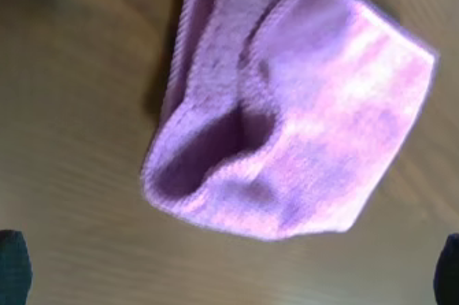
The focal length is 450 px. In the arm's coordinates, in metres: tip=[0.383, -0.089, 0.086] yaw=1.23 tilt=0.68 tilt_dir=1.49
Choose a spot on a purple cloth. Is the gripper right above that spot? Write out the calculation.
Purple cloth: pixel (299, 84)
Where the gripper would land: (67, 125)
Offset right in the picture: about 0.085 m
Offset up in the picture: about 0.012 m
Picture right, in the arm's axes = (cos(yaw), sin(yaw)) = (cos(1.23), sin(1.23)) = (0.334, 0.942)
Picture up, in the arm's axes = (-sin(yaw), cos(yaw)) = (-0.942, 0.334)
Move = offset right * picture right + offset up * picture up = 0.085 * (0.334, 0.942) + 0.012 * (-0.942, 0.334) = (0.017, 0.084) m
Target = tip + move = (0.383, -0.089) + (0.017, 0.084) = (0.400, -0.005) m
Length of the move = sqrt(0.017^2 + 0.084^2) = 0.086 m
Lined up (within 0.02 m)? 0.086 >= 0.02, so no
